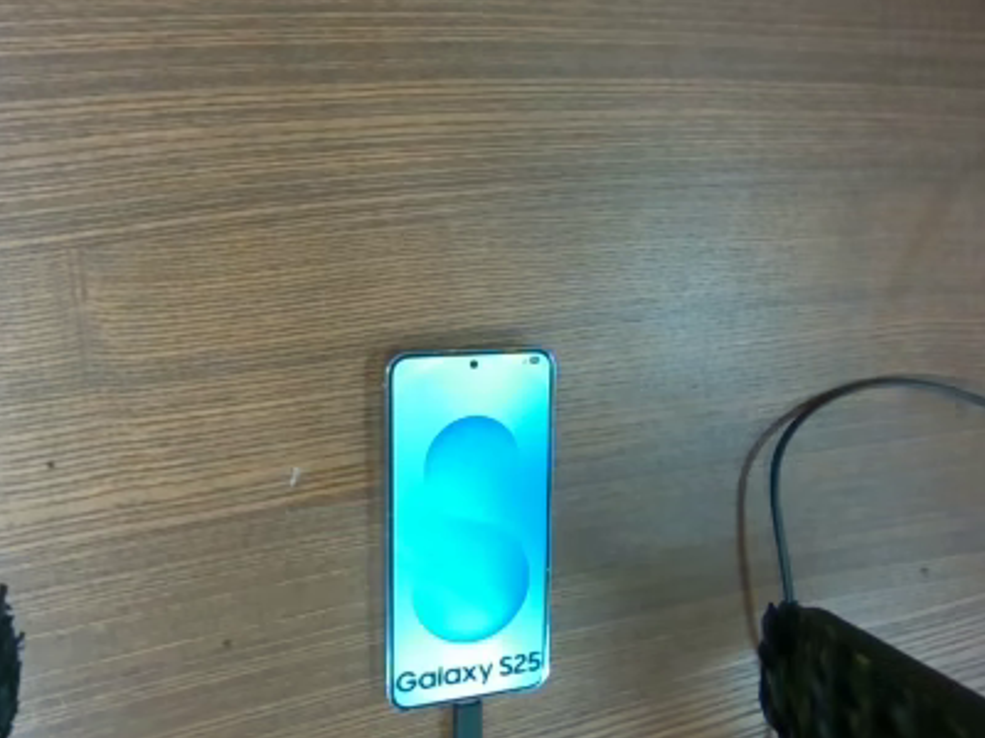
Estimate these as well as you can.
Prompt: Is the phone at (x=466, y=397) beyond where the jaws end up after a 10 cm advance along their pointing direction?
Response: yes

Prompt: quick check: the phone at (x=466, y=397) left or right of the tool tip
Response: right

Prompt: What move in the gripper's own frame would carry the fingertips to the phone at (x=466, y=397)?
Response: right 2.4 cm, then down 7.7 cm, then forward 20.3 cm

